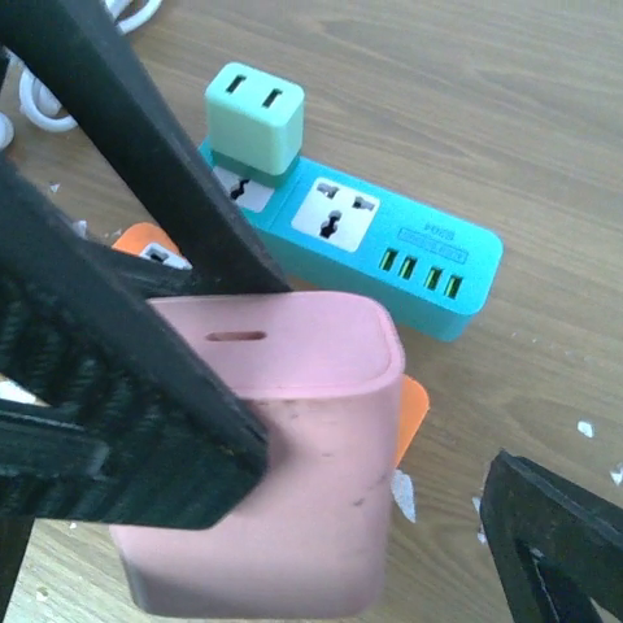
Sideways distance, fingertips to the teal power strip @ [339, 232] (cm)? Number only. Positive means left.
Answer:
-3.9
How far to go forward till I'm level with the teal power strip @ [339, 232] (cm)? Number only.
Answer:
16.1
